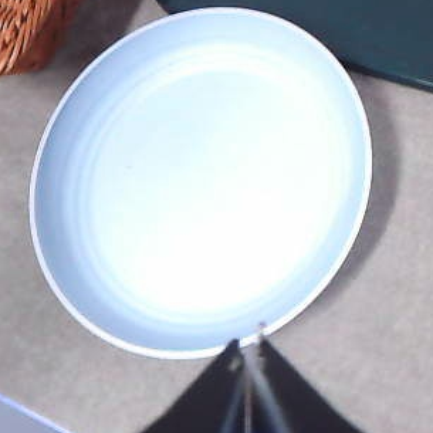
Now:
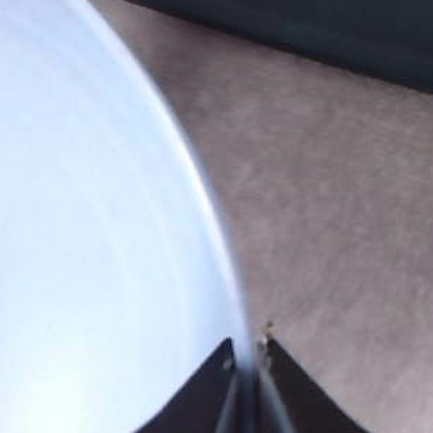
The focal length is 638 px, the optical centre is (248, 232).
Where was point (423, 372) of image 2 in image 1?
[422, 312]
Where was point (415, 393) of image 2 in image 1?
[414, 329]
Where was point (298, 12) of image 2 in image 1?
[330, 30]
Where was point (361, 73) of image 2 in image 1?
[378, 76]
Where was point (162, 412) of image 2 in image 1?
on the gripper
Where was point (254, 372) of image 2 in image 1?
on the gripper
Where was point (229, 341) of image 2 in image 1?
on the gripper
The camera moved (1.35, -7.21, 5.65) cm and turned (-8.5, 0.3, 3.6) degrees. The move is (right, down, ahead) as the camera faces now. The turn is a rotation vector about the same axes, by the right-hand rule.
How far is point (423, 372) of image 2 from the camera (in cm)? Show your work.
Match in image 1: (422, 312)
Lens distortion: small
Corrected for the turn = (422, 312) rotated by (8.5, -0.3, -3.6) degrees = (419, 206)
Shift in y = 206 - 372 = -166 px
Pixels from centre = 206 - 232 = -26 px
Depth = (focal length * move down - pixels from centre * move ahead) / shift = (638 * (-7.21) - (-26) * 5.65) / (-166) = (-4599.98 - (-146.9)) / (-166) = -4453.08 / (-166) = 26.8 cm
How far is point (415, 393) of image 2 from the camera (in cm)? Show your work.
Match in image 1: (414, 329)
Lens distortion: small
Corrected for the turn = (414, 329) rotated by (8.5, -0.3, -3.6) degrees = (412, 223)
Shift in y = 223 - 393 = -170 px
Pixels from centre = 223 - 232 = -9 px
Depth = (focal length * move down - pixels from centre * move ahead) / shift = (638 * (-7.21) - (-9) * 5.65) / (-170) = (-4599.98 - (-50.85)) / (-170) = -4549.13 / (-170) = 26.8 cm
